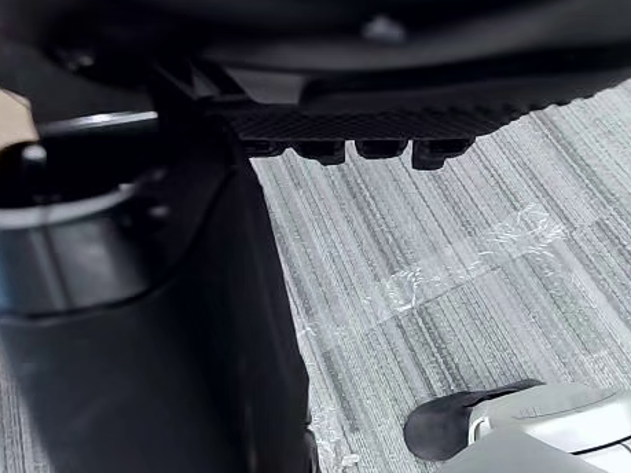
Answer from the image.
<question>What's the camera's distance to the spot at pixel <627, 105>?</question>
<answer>25.0 inches</answer>
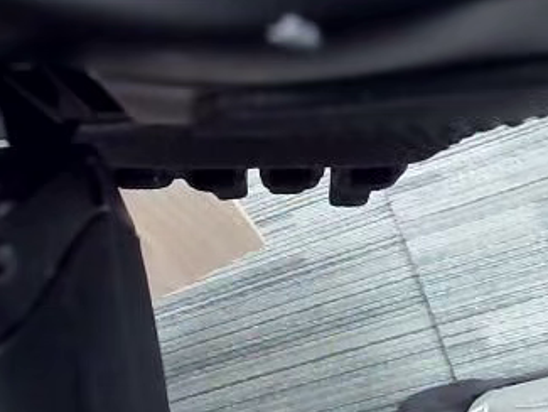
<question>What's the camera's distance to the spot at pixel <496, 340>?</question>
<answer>23.1 inches</answer>
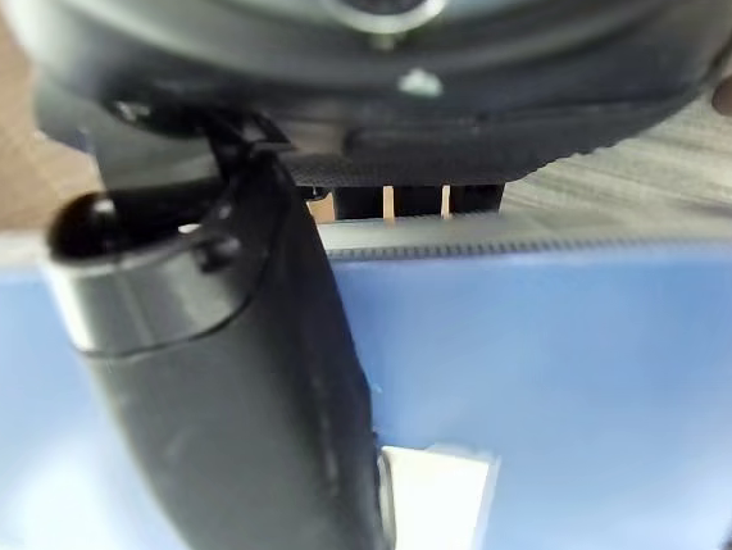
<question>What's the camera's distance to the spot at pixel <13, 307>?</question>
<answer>3.5 inches</answer>
